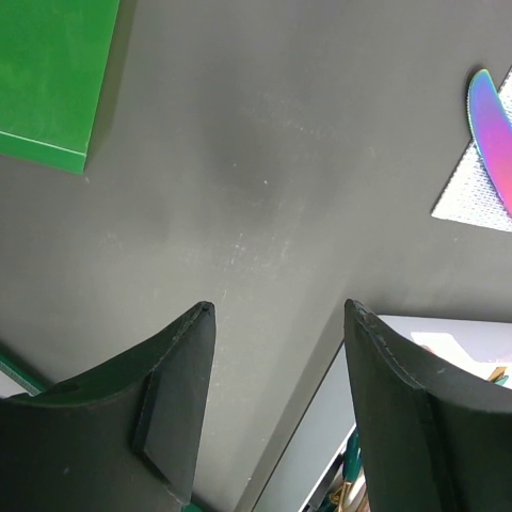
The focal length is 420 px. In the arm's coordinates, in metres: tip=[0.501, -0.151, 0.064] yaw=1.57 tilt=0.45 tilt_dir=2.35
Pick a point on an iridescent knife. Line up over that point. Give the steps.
Iridescent knife: pixel (500, 152)
Spot straight below the gripper: (248, 253)
Error right in the picture: about 0.117 m
Error up in the picture: about 0.034 m
Picture right, in the arm's axes = (cos(yaw), sin(yaw)) = (cos(1.57), sin(1.57)) = (0.001, 1.000)
Picture up, in the arm's axes = (-sin(yaw), cos(yaw)) = (-1.000, 0.001)
Move = error right * picture right + error up * picture up = 0.117 * (0.001, 1.000) + 0.034 * (-1.000, 0.001) = (-0.034, 0.117) m
Goal = tip + move = (0.501, -0.151) + (-0.034, 0.117) = (0.467, -0.034) m
Length of the move = sqrt((-0.034)^2 + 0.117^2) = 0.122 m
Lined up to begin with (within 0.02 m)? 0.122 >= 0.02, so no
